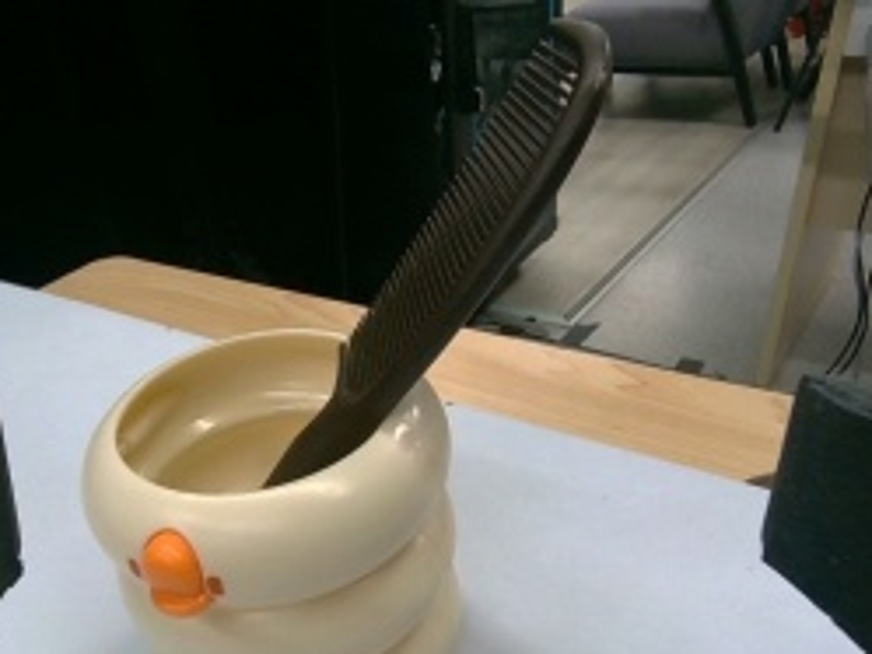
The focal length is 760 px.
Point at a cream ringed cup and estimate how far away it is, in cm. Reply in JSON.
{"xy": [281, 533], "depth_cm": 17.7}
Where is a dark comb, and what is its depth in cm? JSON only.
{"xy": [460, 229], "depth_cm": 18.1}
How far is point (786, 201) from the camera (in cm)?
221.8
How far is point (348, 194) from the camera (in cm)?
138.6
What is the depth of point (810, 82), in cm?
301.1
